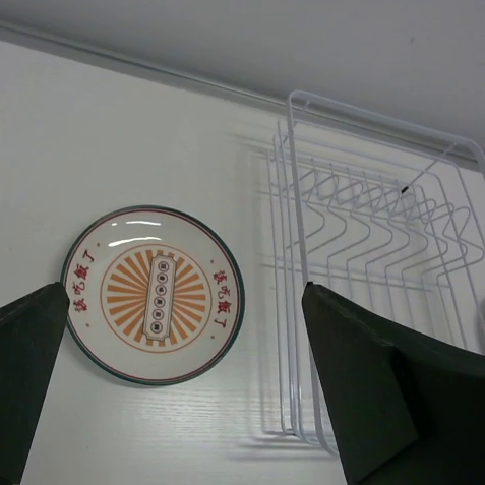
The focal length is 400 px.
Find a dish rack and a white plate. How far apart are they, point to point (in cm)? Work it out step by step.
Dish rack: at (374, 220), depth ~ 59.7 cm
White plate: at (153, 282), depth ~ 44.4 cm
Difference in the image plane ~ 32.4 cm
Depth difference = 59.7 - 44.4 = 15.3 cm
Straight-line distance = sqrt(difference in the image plane**2 + depth difference**2) = sqrt(32.4**2 + 15.3**2) = 35.8 cm
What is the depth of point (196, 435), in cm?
39.5
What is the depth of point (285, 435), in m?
0.422
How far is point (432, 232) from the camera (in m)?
0.625
